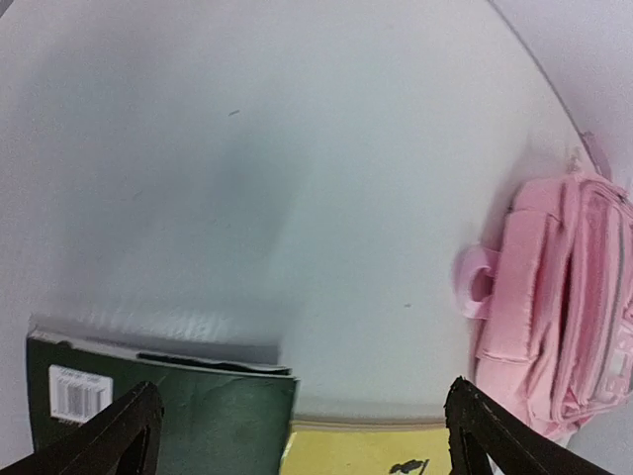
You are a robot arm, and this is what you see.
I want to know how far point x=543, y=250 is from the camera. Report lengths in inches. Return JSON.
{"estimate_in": 9.7}

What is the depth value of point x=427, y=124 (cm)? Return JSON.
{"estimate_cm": 26.9}

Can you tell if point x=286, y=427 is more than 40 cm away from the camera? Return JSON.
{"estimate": false}

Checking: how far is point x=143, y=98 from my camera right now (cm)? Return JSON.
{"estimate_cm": 16.8}

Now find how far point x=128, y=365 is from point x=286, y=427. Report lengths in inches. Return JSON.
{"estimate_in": 3.9}

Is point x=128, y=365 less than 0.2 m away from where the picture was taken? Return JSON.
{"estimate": true}

